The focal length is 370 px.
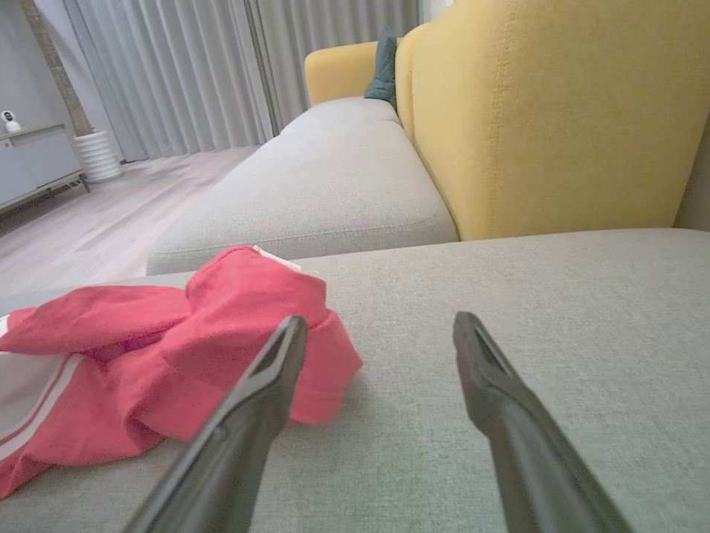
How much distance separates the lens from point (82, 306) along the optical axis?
9.23 inches

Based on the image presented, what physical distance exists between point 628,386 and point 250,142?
397.8cm

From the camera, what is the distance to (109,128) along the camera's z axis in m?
3.749

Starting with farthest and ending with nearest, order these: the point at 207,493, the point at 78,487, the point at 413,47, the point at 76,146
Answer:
the point at 76,146, the point at 413,47, the point at 78,487, the point at 207,493

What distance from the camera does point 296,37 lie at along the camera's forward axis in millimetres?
3371

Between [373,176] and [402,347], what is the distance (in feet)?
1.861

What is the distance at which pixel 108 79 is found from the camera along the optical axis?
3585mm

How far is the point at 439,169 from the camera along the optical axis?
813 millimetres

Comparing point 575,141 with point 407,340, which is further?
point 575,141

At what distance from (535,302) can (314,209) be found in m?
0.451

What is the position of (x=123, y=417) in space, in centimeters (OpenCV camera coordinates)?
(-13.2, 8.6, 20.5)

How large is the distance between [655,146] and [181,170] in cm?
325.7

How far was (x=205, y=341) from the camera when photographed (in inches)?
6.33

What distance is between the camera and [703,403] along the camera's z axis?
18.9 centimetres

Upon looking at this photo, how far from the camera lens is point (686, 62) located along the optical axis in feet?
1.373

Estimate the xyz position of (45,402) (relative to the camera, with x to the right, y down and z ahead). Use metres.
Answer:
(-0.202, 0.088, 0.235)

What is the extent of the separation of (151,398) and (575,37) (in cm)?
54.7

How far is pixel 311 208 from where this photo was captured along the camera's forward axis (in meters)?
0.666

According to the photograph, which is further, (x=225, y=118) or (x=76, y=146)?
(x=225, y=118)

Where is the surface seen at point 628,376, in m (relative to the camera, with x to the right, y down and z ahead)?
(0.173, 0.069, 0.214)

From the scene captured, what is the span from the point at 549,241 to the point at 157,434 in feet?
1.366

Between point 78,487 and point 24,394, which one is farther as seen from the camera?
point 24,394

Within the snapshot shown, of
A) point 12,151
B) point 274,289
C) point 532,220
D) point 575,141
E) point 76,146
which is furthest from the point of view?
point 76,146
